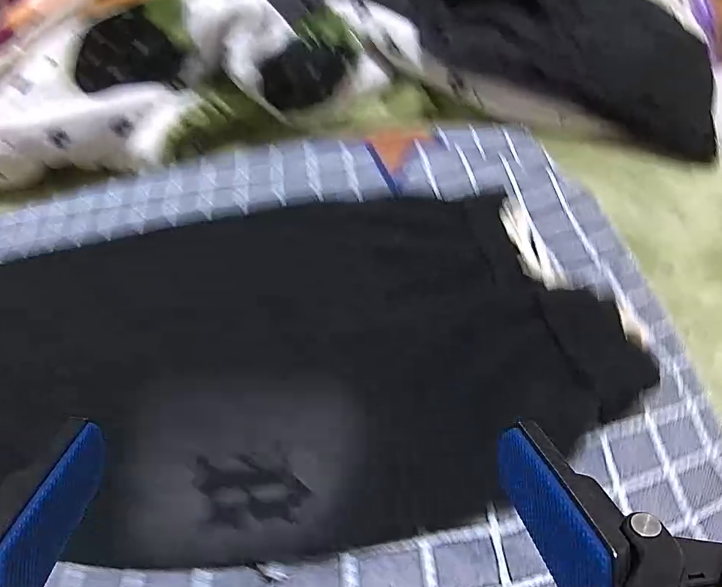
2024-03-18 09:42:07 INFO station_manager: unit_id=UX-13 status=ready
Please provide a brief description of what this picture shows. A black fabric item lies on a grey-blue checked cloth between two blue-padded gripper fingers, with more rumpled fabrics and a pale green surface behind it.
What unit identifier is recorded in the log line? UX-13
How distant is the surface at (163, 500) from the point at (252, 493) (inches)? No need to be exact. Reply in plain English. 2 inches
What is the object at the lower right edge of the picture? A gripper finger with a blue pad
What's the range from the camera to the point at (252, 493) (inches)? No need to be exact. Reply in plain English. 9 inches from the camera.
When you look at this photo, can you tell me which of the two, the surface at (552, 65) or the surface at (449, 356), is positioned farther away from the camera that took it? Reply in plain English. The surface at (552, 65), by depth.
